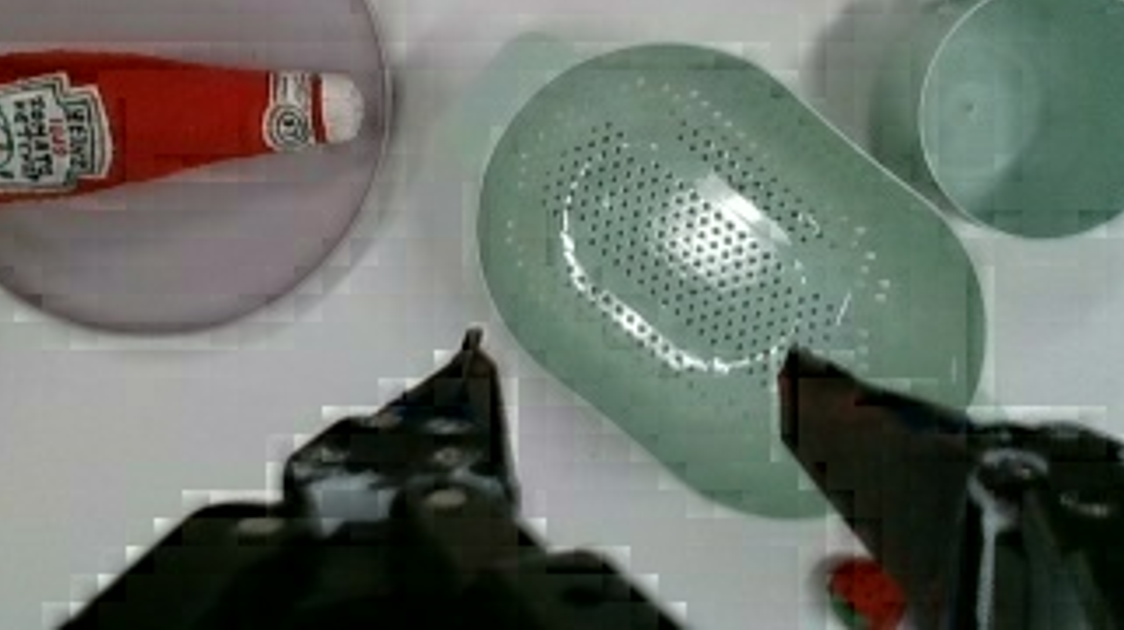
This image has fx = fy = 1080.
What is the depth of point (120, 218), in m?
0.566
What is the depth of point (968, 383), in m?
0.519
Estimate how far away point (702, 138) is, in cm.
54.2
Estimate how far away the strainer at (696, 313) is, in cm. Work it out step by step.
Actual size ~ 17.4 cm
Opposite edges: (613, 417), (840, 137)
Apparent size = sqrt((840 - 613)**2 + (417 - 137)**2) = 360 px
Distance from the camera = focal length * actual size / apparent size = 1080 * 17.4 / 360 = 52.2 cm
